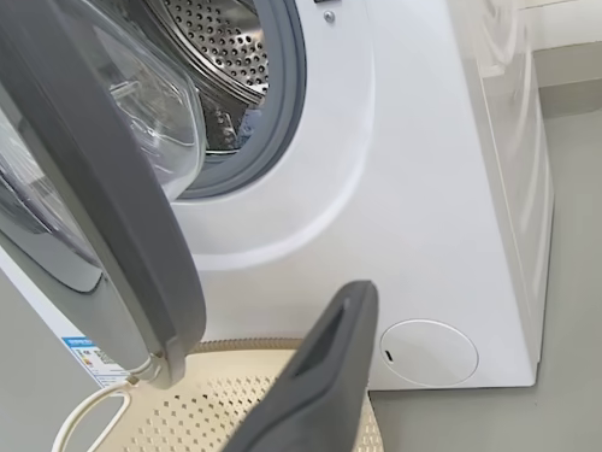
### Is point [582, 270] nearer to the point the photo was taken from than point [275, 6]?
nope

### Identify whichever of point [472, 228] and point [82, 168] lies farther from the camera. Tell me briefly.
point [472, 228]

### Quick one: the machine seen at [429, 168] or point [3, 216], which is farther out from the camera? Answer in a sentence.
It's point [3, 216].

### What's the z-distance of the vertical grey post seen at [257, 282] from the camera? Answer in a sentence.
I can't answer that: there isn't a vertical grey post in the photo.

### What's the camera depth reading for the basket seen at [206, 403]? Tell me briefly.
Approximately 0.708 meters.

